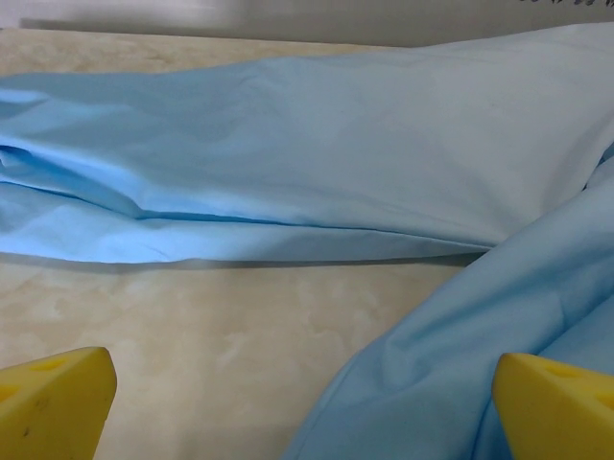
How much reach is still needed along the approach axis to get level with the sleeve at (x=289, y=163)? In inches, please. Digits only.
5.7
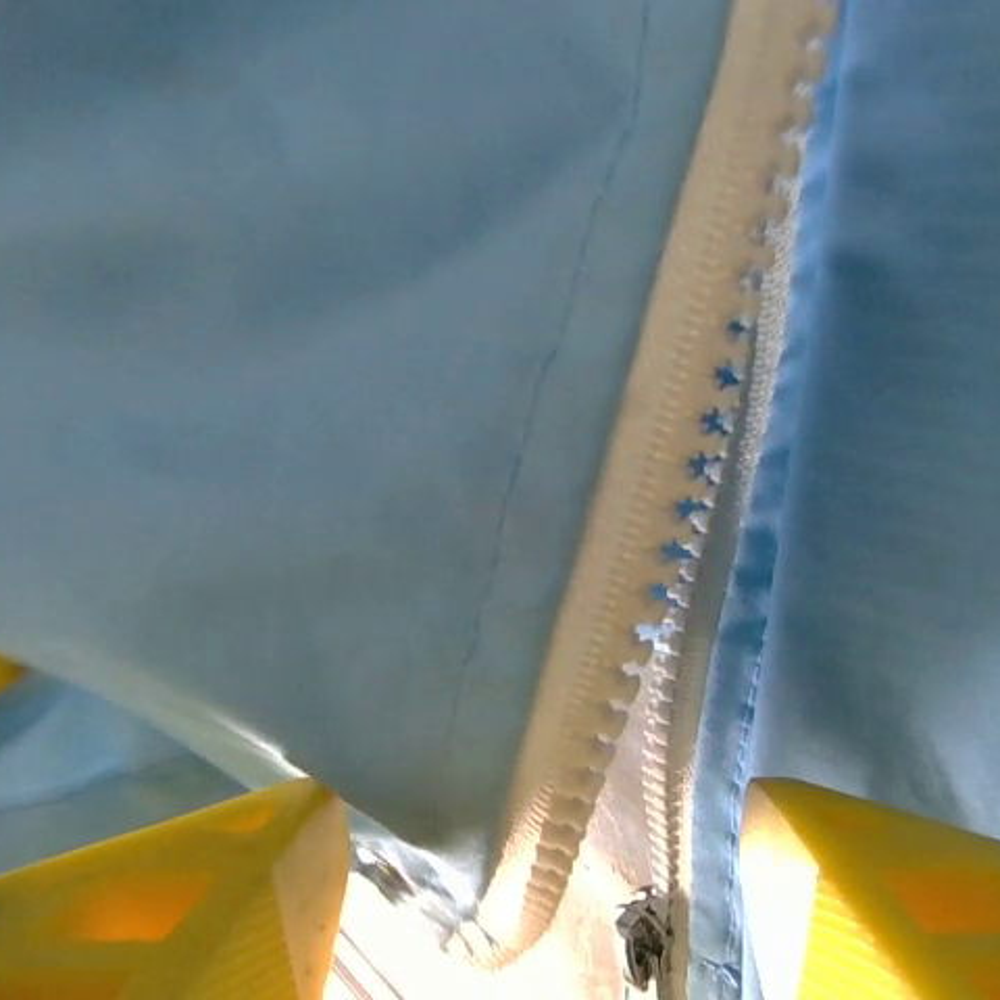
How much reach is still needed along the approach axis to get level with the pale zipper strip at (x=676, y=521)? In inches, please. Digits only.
0.4
